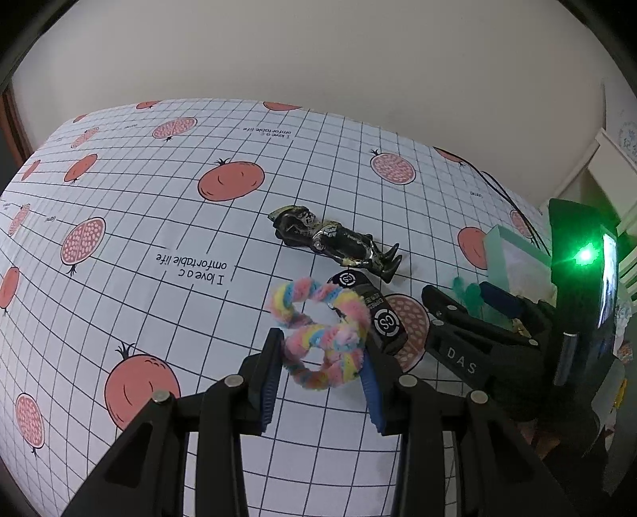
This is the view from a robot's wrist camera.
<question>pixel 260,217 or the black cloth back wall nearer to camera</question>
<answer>The camera can't see the black cloth back wall from here.</answer>
<question>Compare pixel 162,273 with pixel 272,389: which one is closer to the camera?</question>
<answer>It looks like pixel 272,389 is nearer.</answer>
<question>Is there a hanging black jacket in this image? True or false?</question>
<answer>false</answer>
<question>Locate a pastel rainbow fuzzy pipe-cleaner twist and estimate the distance from the camera (centimeters).</question>
<answer>321,338, 9.5 cm</answer>
<question>depth of pixel 367,194</question>
<answer>About 25.0 cm.</answer>
